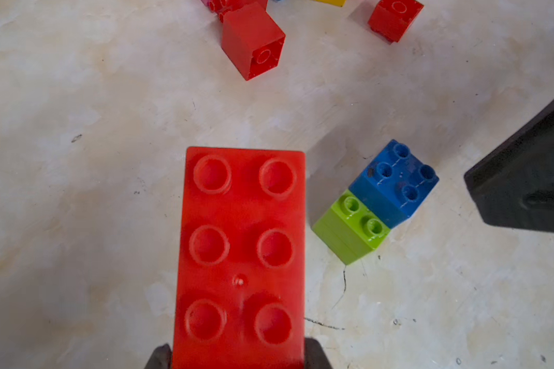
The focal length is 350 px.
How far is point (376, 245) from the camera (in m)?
0.19
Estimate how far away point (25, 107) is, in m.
0.25
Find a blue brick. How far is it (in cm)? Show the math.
Location: (395, 183)
Opposite edges: (371, 211), (418, 159)
Size in the image = sqrt((418 - 371)^2 + (211 - 159)^2) = 70 px
Real size ≈ 3.6 cm
Distance from the camera = focal length * real size / size in the image = 350 * 3.6 / 70 = 18.0 cm
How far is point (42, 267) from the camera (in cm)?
20.4
